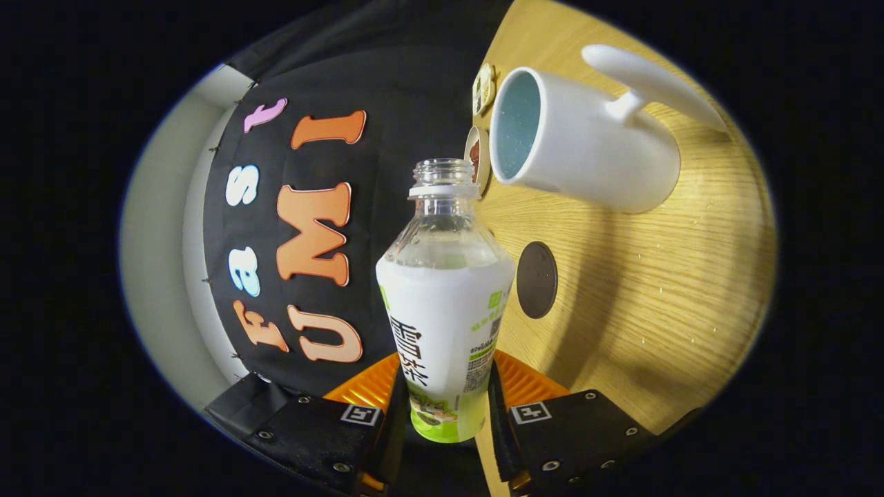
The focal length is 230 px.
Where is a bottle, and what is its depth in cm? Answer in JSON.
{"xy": [446, 268], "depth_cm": 7.7}
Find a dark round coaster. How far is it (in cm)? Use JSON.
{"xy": [539, 273], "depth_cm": 26.9}
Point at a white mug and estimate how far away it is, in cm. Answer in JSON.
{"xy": [581, 147], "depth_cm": 6.8}
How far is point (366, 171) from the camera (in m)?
0.620
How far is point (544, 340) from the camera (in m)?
0.242
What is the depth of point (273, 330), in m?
0.717
